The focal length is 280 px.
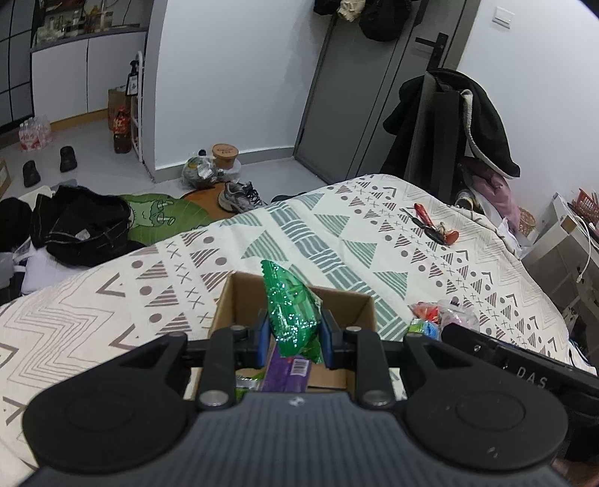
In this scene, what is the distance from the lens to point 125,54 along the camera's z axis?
1.516 m

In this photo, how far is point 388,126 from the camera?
3.061ft

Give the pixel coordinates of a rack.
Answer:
[461, 112]

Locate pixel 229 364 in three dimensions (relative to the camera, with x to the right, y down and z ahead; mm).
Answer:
(-20, 34, 77)

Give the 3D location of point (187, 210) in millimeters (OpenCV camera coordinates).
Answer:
(-488, -175, 1171)

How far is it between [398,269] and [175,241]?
1.292 feet

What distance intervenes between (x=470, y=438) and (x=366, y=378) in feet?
0.114

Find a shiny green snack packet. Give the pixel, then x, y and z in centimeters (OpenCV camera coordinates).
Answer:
(290, 311), at (-0.3, 3.0, 13.3)

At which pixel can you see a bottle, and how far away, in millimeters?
(122,131), 1303 millimeters

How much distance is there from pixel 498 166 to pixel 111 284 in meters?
1.019

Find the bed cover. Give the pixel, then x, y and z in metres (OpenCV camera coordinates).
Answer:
(337, 225), at (0.081, -0.048, 0.544)

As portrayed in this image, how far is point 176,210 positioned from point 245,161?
58.6 cm

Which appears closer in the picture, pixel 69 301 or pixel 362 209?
pixel 69 301

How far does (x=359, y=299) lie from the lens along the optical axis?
287 mm

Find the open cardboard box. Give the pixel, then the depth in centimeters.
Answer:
[240,296], 30.4 centimeters

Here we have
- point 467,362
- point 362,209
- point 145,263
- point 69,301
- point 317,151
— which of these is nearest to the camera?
point 467,362

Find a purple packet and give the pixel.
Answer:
(288,371)

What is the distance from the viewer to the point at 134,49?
1.540 m

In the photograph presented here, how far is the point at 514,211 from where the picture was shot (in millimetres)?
765

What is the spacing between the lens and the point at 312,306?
14.0 centimetres

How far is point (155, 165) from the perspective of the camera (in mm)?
1225

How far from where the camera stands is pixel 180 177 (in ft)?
4.379

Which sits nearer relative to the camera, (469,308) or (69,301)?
(69,301)
